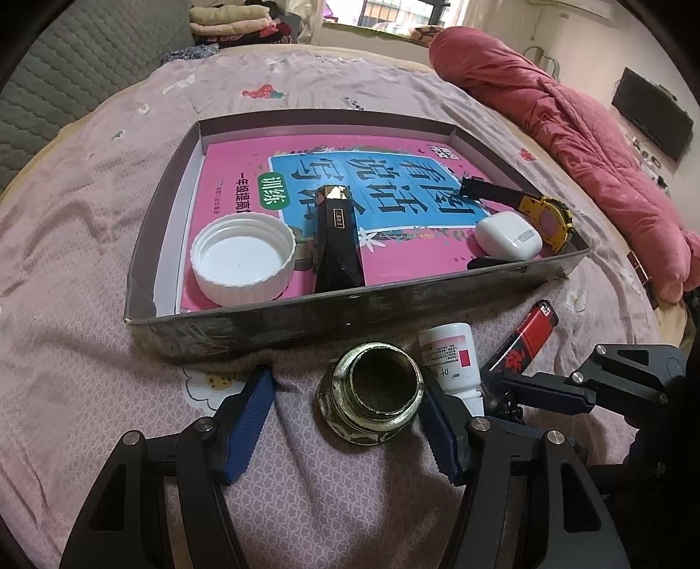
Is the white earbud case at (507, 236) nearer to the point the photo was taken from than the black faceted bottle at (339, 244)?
No
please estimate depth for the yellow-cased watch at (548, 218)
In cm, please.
17.5 centimeters
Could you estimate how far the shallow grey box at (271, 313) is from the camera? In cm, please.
8.9 centimeters
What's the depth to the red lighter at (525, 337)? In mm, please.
140 millimeters
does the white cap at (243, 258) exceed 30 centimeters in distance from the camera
No
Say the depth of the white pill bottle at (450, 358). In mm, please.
110 millimeters
